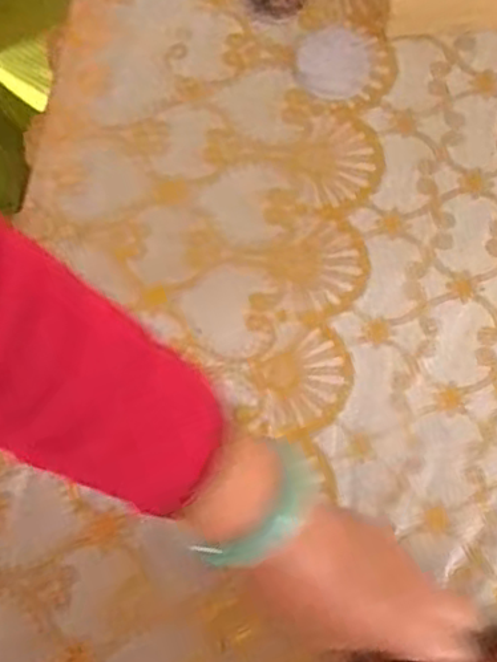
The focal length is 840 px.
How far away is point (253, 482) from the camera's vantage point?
352 millimetres

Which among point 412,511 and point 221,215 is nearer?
point 412,511

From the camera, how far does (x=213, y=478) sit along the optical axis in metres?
0.346

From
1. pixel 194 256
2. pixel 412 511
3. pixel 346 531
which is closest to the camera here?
pixel 346 531

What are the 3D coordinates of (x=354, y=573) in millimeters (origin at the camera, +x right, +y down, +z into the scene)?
(49, 113, 381)

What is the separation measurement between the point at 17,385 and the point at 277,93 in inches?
13.35

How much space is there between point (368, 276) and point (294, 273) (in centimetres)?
4.6

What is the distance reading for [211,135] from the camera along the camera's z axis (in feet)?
1.834

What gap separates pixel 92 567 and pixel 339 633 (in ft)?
0.530

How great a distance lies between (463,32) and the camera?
0.566 metres

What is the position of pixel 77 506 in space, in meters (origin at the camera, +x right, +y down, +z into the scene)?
(-0.098, 0.102, 0.487)

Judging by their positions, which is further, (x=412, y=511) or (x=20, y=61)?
(x=20, y=61)

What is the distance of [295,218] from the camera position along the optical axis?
1.753 feet

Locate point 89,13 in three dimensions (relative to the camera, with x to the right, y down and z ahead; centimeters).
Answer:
(-10.6, -21.2, 59.0)

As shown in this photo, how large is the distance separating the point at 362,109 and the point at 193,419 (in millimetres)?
305

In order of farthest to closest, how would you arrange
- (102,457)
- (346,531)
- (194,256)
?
(194,256) → (346,531) → (102,457)

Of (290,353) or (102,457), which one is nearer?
(102,457)

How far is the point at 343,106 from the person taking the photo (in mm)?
557

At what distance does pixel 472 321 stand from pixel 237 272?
148 millimetres

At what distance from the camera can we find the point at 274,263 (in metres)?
0.524

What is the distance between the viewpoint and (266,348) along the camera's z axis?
1.671 feet

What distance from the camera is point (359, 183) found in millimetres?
541

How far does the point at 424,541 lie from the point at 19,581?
0.231 meters
